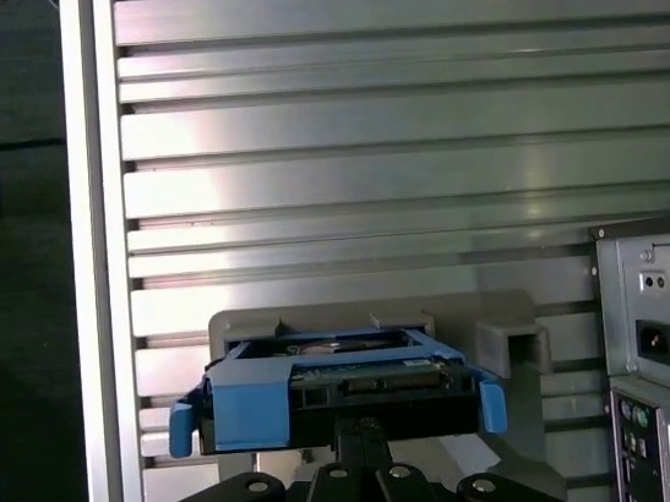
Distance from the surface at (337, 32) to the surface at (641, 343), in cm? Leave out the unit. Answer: 28.5
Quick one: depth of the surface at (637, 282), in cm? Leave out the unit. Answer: 30.8
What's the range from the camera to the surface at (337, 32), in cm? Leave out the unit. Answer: 33.1
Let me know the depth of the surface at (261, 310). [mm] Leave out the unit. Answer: 322
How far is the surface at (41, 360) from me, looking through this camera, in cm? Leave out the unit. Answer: 109.6
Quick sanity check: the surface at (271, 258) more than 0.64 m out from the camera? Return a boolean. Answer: false
